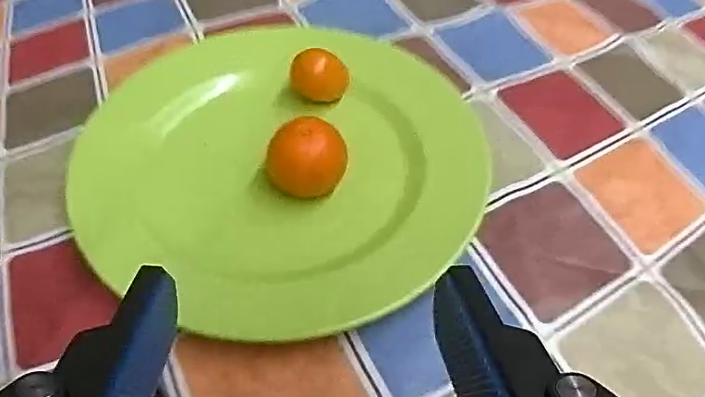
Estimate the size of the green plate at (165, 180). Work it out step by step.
Actual size ≈ 21.1 cm
Edges: (67, 184), (489, 184)
Size in the image = 489 - 67 = 422 px
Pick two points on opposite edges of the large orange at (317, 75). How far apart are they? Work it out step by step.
Actual size ≈ 3.4 cm
Edges: (291, 62), (345, 89)
Size in the image = √((345 - 291)² + (89 - 62)²) = 60 px
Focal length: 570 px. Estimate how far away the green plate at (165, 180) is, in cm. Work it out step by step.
Distance from the camera = focal length · actual size / size in the image = 570 · 21.1 / 422 = 28.5 cm
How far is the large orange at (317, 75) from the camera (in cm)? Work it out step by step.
Distance from the camera = focal length · actual size / size in the image = 570 · 3.4 / 60 = 32.3 cm
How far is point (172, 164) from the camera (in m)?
0.302
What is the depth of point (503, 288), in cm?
24.3
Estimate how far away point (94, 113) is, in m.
0.313
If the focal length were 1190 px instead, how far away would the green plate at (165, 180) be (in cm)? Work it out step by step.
Distance from the camera = focal length · actual size / size in the image = 1190 · 21.1 / 422 = 59.5 cm
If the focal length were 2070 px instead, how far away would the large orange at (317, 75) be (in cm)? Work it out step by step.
Distance from the camera = focal length · actual size / size in the image = 2070 · 3.4 / 60 = 117.3 cm
